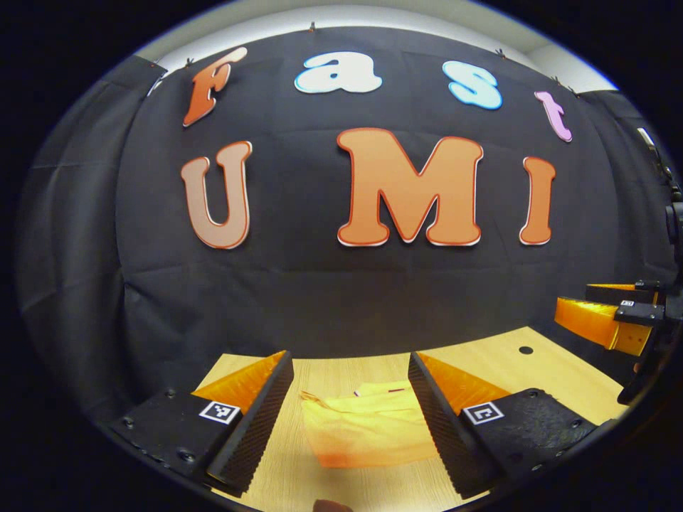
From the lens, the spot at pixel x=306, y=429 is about 13.6 inches away.
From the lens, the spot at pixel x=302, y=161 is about 20.0 inches away.
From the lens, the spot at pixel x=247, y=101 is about 19.3 inches away.
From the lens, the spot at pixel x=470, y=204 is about 20.1 inches away.
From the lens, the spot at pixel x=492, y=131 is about 17.8 inches away.
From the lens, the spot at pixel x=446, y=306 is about 23.5 inches away.
